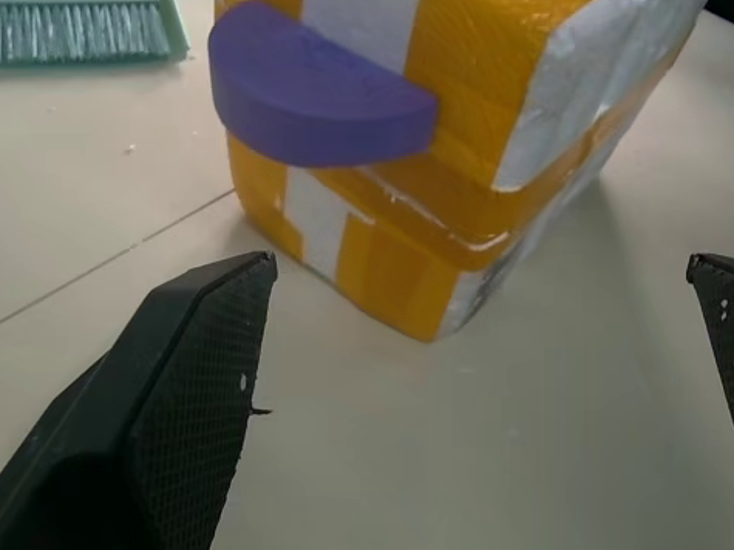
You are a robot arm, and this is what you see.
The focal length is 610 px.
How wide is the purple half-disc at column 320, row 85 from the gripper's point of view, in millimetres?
My estimate is 47 millimetres.
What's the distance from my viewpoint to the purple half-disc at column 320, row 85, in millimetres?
About 207 millimetres.
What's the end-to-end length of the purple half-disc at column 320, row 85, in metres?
Best guess, 0.08 metres.
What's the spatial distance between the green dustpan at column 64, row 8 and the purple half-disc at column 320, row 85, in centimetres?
It comes to 32 centimetres.
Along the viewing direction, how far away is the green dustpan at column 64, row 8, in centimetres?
About 42 centimetres from the camera.
